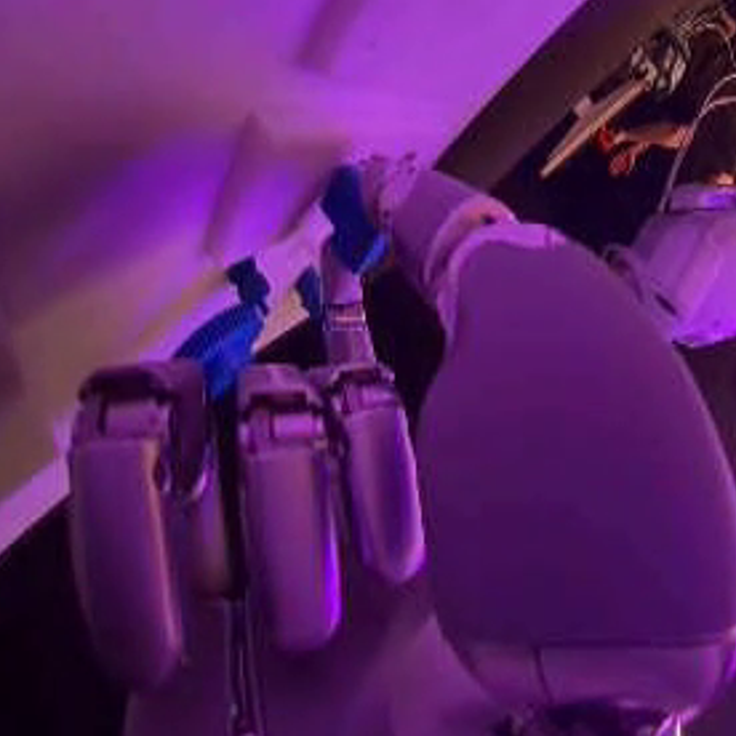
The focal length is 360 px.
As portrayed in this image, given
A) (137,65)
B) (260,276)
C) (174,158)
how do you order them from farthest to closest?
(260,276), (174,158), (137,65)

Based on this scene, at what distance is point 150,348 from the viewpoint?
0.147 metres

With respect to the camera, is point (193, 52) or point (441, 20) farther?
point (441, 20)

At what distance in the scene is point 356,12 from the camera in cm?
6.6

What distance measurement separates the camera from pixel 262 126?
0.084 meters

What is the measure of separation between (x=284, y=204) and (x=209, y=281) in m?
0.046

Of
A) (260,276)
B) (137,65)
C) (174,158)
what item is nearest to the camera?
(137,65)

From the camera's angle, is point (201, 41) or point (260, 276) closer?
point (201, 41)

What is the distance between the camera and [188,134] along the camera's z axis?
0.073 metres

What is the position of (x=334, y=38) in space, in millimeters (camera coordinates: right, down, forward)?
(-10, -62, 71)

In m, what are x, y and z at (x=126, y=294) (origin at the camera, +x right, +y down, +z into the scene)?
(-0.077, -0.017, 0.101)

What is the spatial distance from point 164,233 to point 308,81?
0.175 feet

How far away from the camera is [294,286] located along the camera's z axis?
0.239m

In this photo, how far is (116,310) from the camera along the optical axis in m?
0.103

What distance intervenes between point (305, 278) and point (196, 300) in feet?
0.297

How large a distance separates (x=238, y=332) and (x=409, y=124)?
0.383 ft

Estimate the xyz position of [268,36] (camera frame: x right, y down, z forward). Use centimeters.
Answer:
(-2.4, -5.7, 6.4)

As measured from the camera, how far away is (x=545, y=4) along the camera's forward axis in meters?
0.109

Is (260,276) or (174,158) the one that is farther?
(260,276)

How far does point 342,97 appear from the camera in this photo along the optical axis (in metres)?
0.097

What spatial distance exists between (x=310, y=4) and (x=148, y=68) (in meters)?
0.037

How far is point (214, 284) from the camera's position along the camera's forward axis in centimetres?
14.8

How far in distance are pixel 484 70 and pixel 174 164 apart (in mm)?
140
